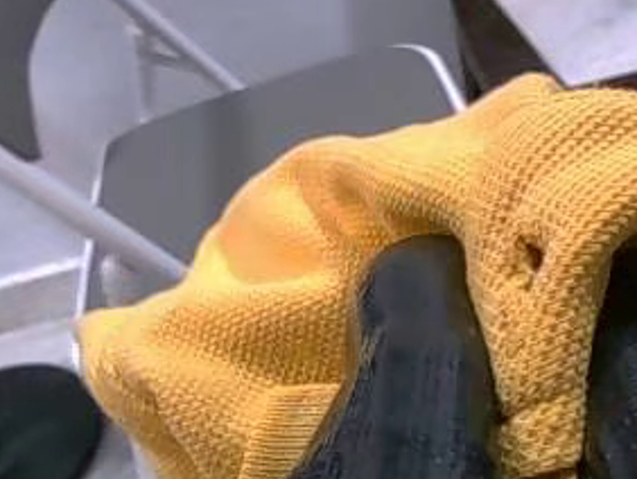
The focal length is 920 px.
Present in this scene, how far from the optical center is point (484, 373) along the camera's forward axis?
0.226 feet

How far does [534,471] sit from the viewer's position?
0.067 m

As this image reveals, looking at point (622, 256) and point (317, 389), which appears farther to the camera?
point (317, 389)

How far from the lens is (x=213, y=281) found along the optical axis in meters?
0.134

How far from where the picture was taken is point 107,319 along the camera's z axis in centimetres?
14.0

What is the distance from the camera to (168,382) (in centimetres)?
11.9

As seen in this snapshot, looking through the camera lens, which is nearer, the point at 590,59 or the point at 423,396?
the point at 423,396

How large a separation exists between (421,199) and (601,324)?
0.085 ft

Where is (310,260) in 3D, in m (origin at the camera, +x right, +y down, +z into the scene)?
(-0.001, 0.003, 0.123)

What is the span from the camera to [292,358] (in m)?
0.115

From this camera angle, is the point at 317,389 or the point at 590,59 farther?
the point at 590,59

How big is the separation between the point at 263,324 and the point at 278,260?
0.015 m

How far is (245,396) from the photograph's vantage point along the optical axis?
0.115 meters

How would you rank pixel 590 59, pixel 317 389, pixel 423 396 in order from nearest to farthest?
pixel 423 396, pixel 317 389, pixel 590 59

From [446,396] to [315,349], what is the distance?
5.0 cm

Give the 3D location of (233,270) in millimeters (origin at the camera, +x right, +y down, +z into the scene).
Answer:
(-12, 4, 138)

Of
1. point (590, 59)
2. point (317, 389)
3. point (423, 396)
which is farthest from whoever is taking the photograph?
point (590, 59)

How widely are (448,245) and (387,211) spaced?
0.61 inches

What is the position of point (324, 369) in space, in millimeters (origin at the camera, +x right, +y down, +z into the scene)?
(1, 16, 113)

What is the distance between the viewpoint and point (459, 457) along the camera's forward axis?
0.200 ft

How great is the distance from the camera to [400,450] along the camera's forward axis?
2.44 inches
